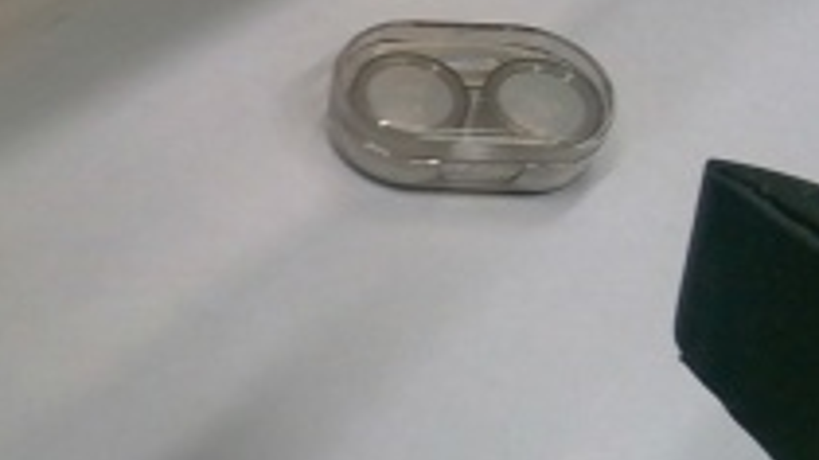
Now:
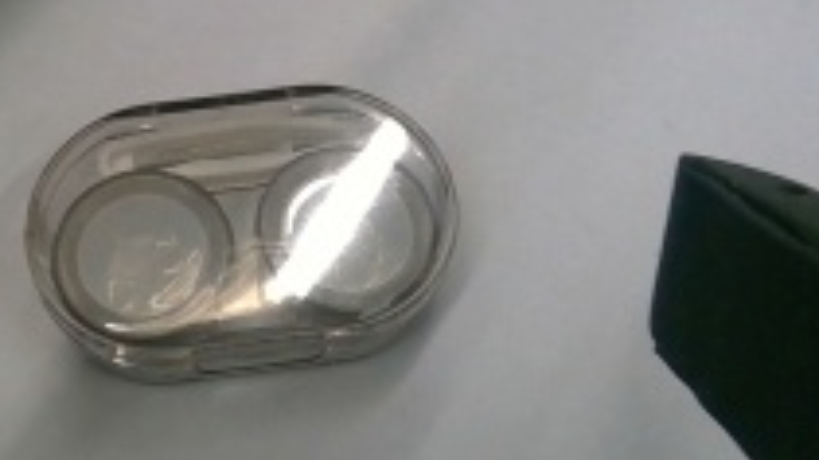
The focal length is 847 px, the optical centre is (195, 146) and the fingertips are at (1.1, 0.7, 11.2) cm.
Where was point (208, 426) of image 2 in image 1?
[434, 221]
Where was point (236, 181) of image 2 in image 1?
[469, 69]
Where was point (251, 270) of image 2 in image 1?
[478, 116]
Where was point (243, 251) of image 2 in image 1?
[473, 105]
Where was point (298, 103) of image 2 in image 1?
[512, 34]
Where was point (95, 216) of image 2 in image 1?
[377, 74]
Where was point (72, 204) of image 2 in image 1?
[363, 65]
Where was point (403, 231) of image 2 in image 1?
[578, 109]
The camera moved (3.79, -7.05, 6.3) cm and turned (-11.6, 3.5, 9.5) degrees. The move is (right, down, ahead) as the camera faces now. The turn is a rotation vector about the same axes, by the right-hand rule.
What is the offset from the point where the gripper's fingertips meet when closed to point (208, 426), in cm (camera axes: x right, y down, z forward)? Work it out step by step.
In image 1: (434, 221)
Lens distortion: small
With the camera's turn undone = (434, 221) rotated by (11.6, -3.5, -9.5) degrees = (375, 14)
Parallax in y = 14 - 426 = -412 px
Pixels from centre = 14 - 146 = -132 px
Depth = (focal length * move down - pixels from centre * move ahead) / parallax = (847 * (-7.05) - (-132) * 6.3) / (-412) = (-5971.35 - (-831.6)) / (-412) = -5139.75 / (-412) = 12.5 cm
Right of the camera = (x - centre x) * depth / focal length = (208 - 195) * 12.5 / 847 = 0.2 cm
Down from the camera = (y - centre y) * depth / focal length = (426 - 146) * 12.5 / 847 = 4.1 cm
From the fingertips = (right, down, depth) - fingertips = (0.2, 4.1, 12.5) - (1.1, 0.7, 11.2) = (-0.9, 3.4, 1.3) cm
Between the fingers? no
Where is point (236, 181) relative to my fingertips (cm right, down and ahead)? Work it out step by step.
In image 1: (469, 69)
Lens distortion: small
With the camera's turn undone = (469, 69) rotated by (11.6, -3.5, -9.5) degrees = (393, -148)
Parallax in y = -148 - 181 = -329 px
Pixels from centre = -148 - 146 = -294 px
Depth = (focal length * move down - pixels from centre * move ahead) / parallax = (847 * (-7.05) - (-294) * 6.3) / (-329) = (-5971.35 - (-1852.2)) / (-329) = -4119.15 / (-329) = 12.5 cm
Right of the camera = (x - centre x) * depth / focal length = (236 - 195) * 12.5 / 847 = 0.6 cm
Down from the camera = (y - centre y) * depth / focal length = (181 - 146) * 12.5 / 847 = 0.5 cm
From the fingertips = (right, down, depth) - fingertips = (0.6, 0.5, 12.5) - (1.1, 0.7, 11.2) = (-0.5, -0.2, 1.3) cm
Between the fingers? maybe
